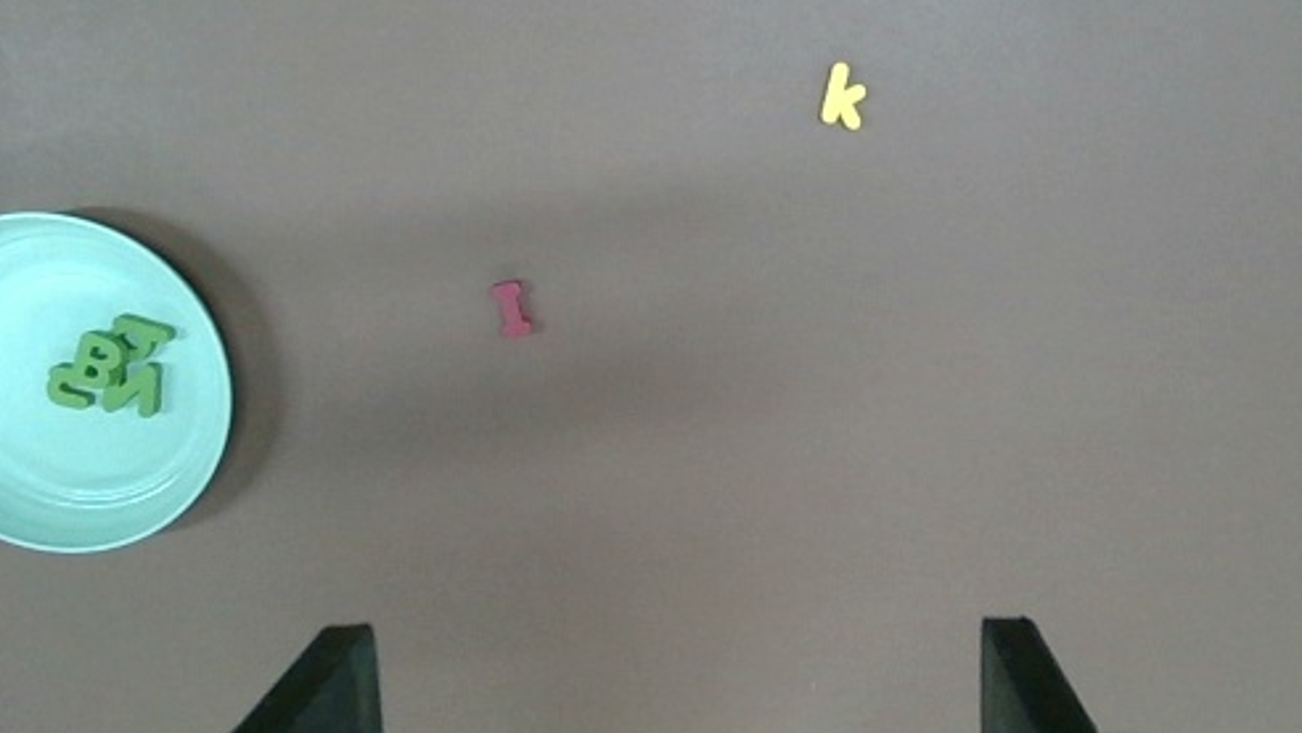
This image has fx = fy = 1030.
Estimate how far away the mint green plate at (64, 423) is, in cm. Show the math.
Actual size ≈ 19.6 cm
Edges: (64, 215), (64, 551)
Size in pixels = 551 − 215 = 336 px
Depth = focal length × actual size ÷ size in pixels = 1030 × 19.6 ÷ 336 = 60.1 cm
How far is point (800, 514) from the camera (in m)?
0.614
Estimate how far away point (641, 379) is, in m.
0.599
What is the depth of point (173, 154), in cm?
57.3
